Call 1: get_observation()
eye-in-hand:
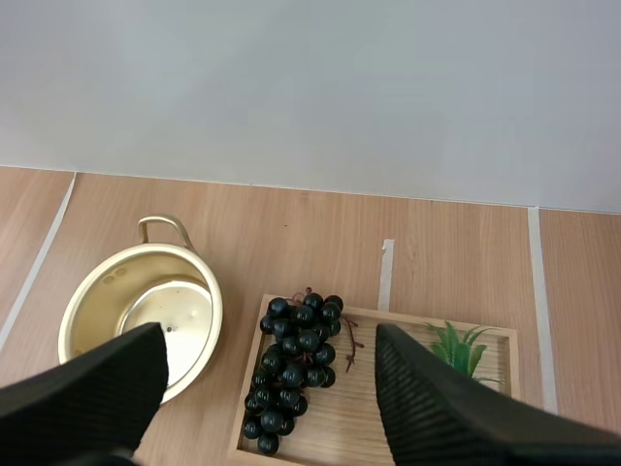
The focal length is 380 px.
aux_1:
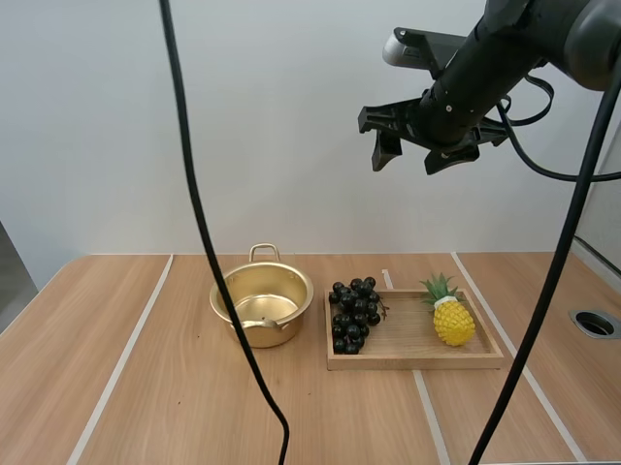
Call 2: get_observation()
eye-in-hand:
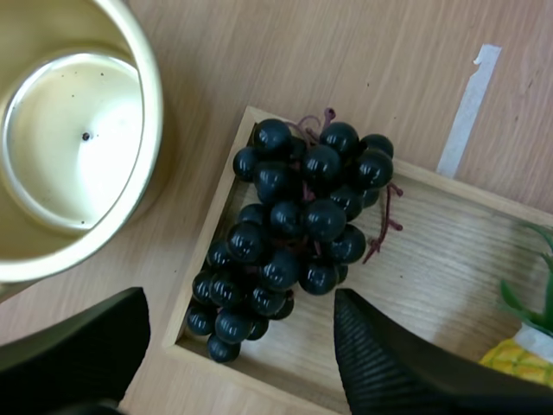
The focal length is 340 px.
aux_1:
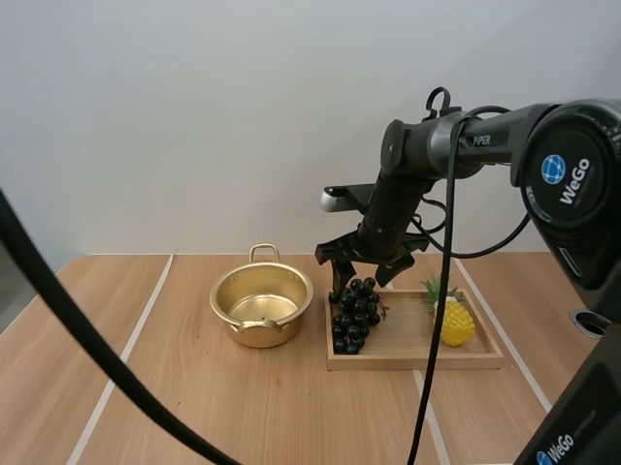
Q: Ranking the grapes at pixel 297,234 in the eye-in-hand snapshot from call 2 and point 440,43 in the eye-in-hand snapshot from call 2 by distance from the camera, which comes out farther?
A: Point 440,43 in the eye-in-hand snapshot from call 2 lies farther out.
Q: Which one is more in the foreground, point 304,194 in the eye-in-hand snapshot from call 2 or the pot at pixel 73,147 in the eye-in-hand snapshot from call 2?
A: Point 304,194 in the eye-in-hand snapshot from call 2.
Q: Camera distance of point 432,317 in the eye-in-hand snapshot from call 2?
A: Depth: 0.209 meters.
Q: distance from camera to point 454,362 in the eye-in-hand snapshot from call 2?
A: Approximately 0.066 meters.
